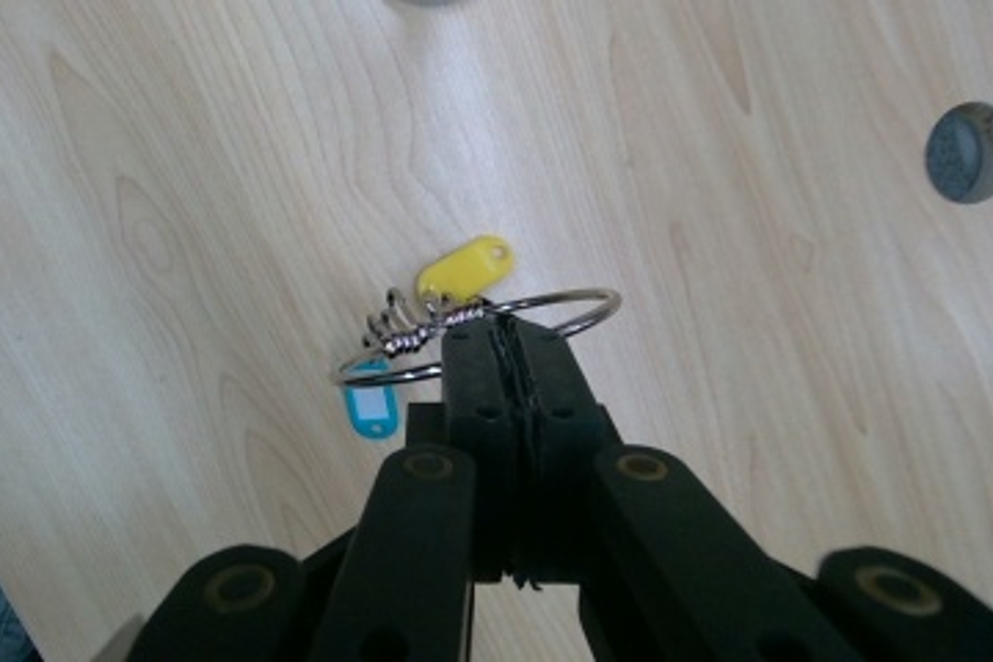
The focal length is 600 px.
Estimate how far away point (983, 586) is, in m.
0.33
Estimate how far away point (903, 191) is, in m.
0.30
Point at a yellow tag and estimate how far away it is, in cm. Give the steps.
Pixel: (473, 268)
Edges: (429, 295), (509, 246)
Apparent size = √((509 − 429)² + (295 − 246)²) = 94 px
Physical size ≈ 4.4 cm
Depth = focal length × physical size ÷ apparent size = 600 × 4.4 ÷ 94 = 28.1 cm
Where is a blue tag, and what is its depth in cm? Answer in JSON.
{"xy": [370, 404], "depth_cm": 27.0}
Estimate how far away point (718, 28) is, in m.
0.28
